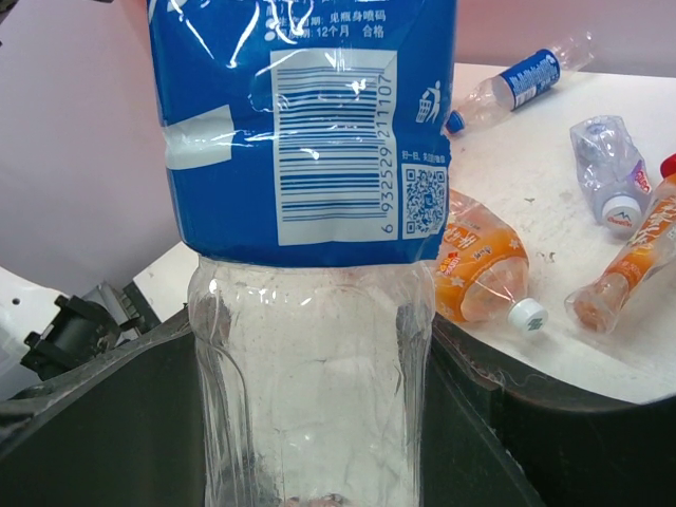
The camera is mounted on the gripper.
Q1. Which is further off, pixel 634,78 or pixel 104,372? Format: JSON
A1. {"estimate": "pixel 634,78"}

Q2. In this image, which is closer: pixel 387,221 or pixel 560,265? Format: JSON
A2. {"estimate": "pixel 387,221"}

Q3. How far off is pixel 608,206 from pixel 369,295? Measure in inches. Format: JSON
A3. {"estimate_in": 17.4}

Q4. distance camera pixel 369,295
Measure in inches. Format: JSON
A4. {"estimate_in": 3.5}

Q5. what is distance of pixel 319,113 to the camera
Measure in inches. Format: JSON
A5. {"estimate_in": 3.0}

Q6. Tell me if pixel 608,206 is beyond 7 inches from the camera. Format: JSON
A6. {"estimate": true}

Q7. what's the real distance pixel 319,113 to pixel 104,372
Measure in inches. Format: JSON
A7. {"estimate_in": 2.4}

